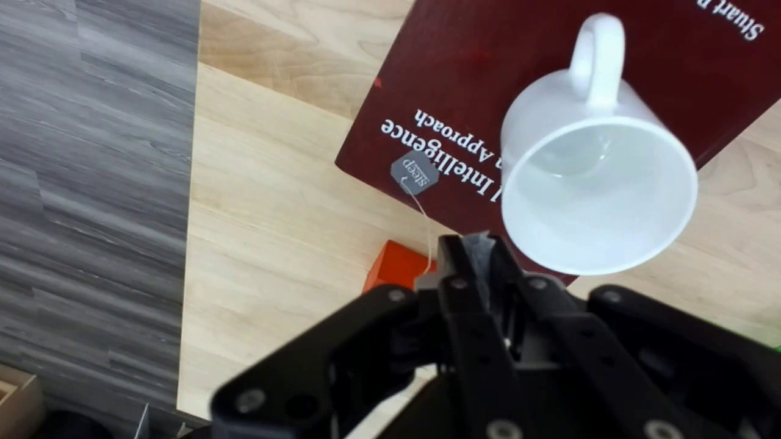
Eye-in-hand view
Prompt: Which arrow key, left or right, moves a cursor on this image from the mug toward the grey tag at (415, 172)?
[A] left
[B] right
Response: [A] left

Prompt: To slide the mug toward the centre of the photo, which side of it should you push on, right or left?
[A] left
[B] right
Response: [B] right

